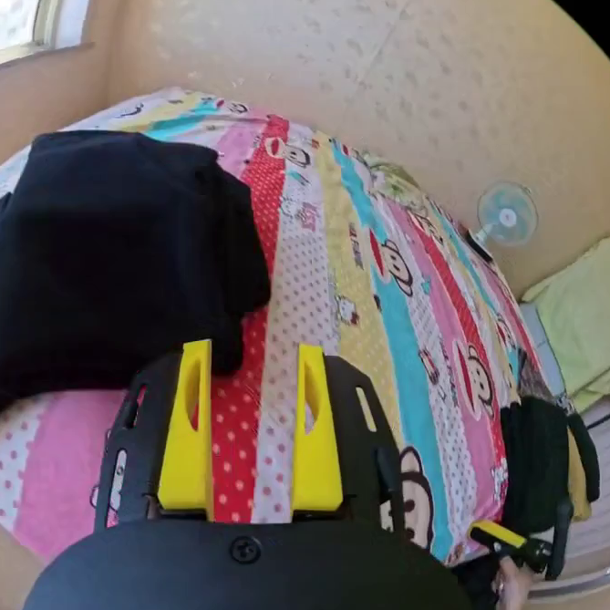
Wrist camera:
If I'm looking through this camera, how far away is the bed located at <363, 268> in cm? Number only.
74.4
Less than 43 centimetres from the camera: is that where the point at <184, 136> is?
no
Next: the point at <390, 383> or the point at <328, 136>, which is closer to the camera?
point at <390, 383>
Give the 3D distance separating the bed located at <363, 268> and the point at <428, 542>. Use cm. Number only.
69.5
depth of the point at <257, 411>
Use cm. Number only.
35.6
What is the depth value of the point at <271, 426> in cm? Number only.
35.2
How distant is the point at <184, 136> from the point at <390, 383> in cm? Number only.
108.4
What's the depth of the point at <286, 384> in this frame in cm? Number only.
40.8
